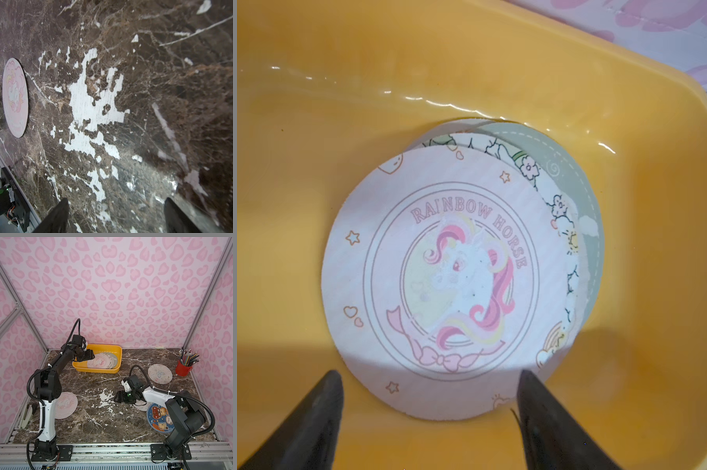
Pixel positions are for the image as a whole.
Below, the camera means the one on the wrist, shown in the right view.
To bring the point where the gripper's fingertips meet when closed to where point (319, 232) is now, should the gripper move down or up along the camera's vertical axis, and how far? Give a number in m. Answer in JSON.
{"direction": "up", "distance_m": 0.052}

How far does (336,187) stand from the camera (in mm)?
160

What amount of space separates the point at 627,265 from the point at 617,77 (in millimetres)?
148

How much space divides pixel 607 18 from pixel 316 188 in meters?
0.265

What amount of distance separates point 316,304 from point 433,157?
0.117 m

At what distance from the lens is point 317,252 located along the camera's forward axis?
0.154m

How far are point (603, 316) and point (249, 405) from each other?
274 mm

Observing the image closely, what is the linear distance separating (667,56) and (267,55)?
0.358 m

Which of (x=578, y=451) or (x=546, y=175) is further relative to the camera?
(x=546, y=175)

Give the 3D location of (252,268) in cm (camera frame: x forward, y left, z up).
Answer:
(13.8, 13.1, -1.9)

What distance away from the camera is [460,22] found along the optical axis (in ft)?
0.460

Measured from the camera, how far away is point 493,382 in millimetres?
192

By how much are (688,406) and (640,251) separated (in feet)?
0.361

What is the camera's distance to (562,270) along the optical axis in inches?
8.66

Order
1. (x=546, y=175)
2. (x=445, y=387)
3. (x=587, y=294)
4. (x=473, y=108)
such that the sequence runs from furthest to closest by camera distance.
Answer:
1. (x=587, y=294)
2. (x=546, y=175)
3. (x=473, y=108)
4. (x=445, y=387)

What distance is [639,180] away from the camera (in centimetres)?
25.9

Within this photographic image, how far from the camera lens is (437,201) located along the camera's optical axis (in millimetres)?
177

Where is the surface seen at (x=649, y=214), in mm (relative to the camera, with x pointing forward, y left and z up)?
(253, -147, 16)

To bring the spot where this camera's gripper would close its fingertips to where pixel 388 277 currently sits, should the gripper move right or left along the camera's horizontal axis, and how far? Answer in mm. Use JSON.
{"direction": "left", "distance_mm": 38}

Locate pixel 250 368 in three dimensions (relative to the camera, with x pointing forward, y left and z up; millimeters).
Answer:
(136, 131, -74)

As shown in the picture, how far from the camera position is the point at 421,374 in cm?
17.0

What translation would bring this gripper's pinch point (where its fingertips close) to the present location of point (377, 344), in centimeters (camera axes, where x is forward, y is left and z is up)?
(6.5, 4.5, -1.5)

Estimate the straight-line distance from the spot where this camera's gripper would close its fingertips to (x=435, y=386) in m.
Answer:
0.093

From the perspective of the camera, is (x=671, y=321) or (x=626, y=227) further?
(x=626, y=227)

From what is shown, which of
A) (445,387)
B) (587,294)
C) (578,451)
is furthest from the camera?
(587,294)

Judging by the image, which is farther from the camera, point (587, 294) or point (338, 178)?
point (587, 294)

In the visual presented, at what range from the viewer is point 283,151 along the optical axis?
147mm
